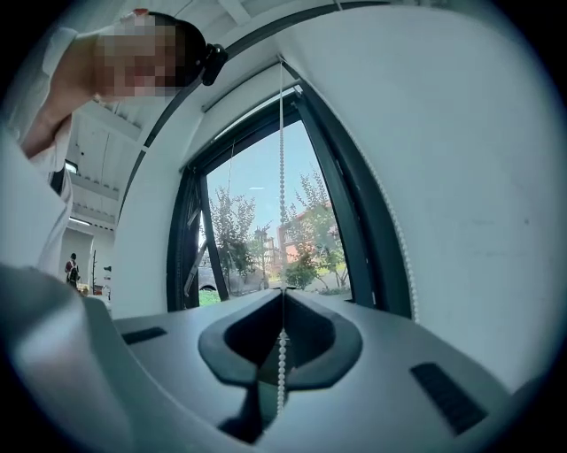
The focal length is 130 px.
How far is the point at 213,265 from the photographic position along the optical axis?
0.658 metres

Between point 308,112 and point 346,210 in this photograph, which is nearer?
point 346,210

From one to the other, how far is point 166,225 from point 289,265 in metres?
0.595

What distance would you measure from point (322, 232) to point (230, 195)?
488 millimetres

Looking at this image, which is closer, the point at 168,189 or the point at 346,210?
the point at 346,210

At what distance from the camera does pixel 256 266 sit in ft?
1.869

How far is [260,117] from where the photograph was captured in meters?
0.473

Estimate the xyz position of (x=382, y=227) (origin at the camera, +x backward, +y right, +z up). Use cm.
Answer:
(-18.4, 15.5, -0.8)

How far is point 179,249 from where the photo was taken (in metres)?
0.516

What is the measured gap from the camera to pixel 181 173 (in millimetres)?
630

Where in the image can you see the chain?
(282, 178)

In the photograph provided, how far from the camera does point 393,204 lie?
6.48 inches

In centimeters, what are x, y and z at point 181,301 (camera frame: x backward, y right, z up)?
(-43.9, -44.2, -33.6)

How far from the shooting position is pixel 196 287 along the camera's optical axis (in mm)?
548

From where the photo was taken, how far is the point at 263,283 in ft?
1.805

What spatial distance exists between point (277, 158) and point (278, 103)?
0.235 meters

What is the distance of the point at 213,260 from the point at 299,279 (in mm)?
473

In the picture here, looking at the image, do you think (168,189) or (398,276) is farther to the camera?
(168,189)
